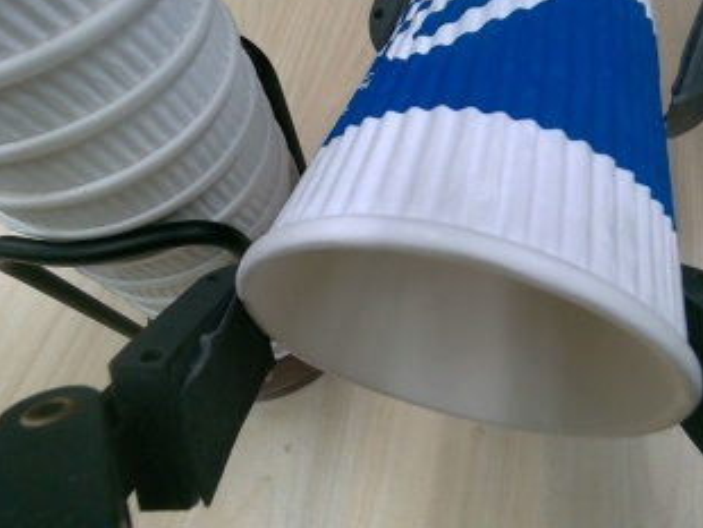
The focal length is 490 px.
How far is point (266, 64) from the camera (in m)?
0.167
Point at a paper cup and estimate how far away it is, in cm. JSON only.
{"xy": [488, 216], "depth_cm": 4.9}
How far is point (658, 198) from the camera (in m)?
0.062
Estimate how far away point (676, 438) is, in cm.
21.4
